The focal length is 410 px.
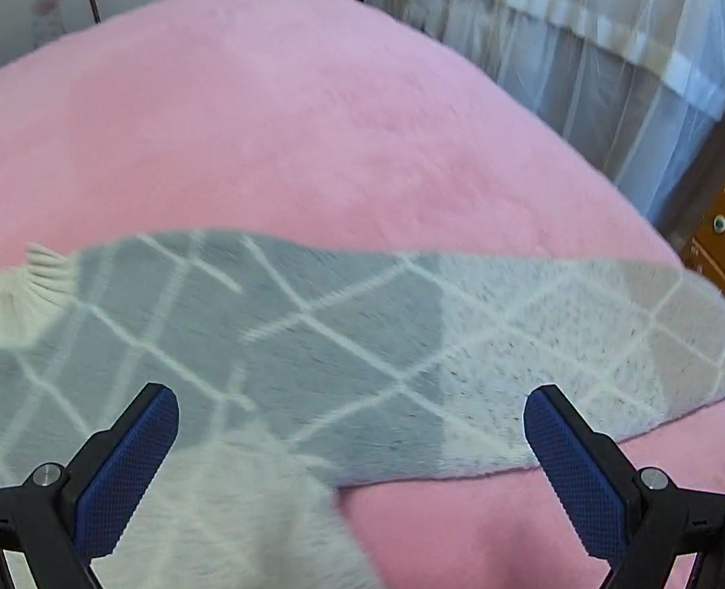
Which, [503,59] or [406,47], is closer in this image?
[406,47]

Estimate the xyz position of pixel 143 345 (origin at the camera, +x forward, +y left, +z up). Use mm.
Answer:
(239, 141, -34)

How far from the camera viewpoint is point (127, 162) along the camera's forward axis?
1.229 ft

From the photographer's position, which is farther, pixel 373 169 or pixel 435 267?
pixel 373 169

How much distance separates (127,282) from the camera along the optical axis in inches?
10.53

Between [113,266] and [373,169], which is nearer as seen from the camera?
[113,266]

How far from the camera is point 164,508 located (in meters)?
0.179

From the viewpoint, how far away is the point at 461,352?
238 millimetres

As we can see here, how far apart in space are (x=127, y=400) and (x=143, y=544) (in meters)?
0.089

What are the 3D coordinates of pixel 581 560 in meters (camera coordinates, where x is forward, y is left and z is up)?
(0.168, -0.120, -0.146)

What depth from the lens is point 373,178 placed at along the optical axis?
34.1 centimetres

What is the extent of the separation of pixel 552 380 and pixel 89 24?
86.40 inches

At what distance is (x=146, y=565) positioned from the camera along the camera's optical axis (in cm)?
16.2

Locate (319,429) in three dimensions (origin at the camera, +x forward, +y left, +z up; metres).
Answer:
(0.209, 0.022, -0.071)

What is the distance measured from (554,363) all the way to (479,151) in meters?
0.224

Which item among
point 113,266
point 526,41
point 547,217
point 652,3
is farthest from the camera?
point 526,41

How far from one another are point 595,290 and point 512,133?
0.212 meters

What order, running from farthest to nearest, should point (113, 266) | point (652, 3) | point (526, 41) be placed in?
1. point (526, 41)
2. point (652, 3)
3. point (113, 266)

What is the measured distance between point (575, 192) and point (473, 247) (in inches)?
5.41

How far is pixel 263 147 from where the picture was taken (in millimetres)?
374

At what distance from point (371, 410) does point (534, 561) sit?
12.7 cm

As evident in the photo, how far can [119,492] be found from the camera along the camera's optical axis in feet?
0.244

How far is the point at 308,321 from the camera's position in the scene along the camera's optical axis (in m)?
0.247
